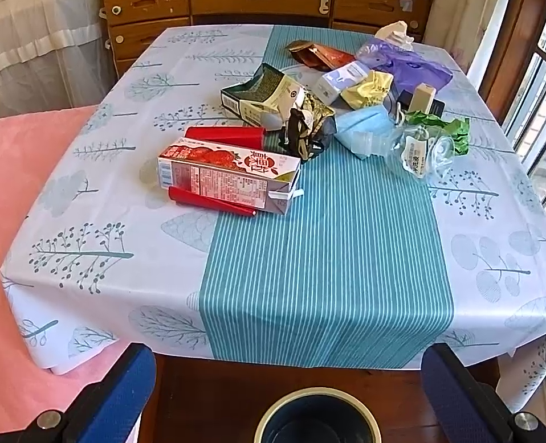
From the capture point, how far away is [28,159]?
2.014ft

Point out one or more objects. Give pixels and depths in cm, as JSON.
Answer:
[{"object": "crumpled foil wrapper", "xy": [305, 128], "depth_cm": 36.1}, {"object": "purple bag", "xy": [407, 63], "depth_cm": 49.2}, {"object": "blue face mask", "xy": [364, 126], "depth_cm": 41.9}, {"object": "cloth-covered table", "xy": [327, 276], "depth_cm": 30.6}, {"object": "strawberry milk carton", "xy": [229, 174], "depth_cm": 32.2}]

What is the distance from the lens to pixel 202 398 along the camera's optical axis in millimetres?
806

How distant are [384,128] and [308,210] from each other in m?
0.171

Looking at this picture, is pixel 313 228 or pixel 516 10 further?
pixel 516 10

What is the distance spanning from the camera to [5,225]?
500mm

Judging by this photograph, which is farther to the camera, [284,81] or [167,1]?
[167,1]

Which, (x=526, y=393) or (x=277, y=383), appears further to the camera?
(x=277, y=383)

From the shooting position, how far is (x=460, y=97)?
53.4cm

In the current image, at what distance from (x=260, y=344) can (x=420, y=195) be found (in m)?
0.240

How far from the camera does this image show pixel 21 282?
0.984 ft

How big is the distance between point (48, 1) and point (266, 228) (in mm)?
1275

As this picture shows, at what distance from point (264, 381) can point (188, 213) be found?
0.652 meters

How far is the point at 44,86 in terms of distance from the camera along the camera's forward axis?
1151 mm

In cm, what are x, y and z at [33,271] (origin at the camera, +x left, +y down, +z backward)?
(24.8, 4.6, -30.0)

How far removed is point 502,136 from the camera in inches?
18.50

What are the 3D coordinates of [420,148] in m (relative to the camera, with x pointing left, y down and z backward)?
(-0.167, -0.086, -0.370)

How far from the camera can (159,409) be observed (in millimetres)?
776
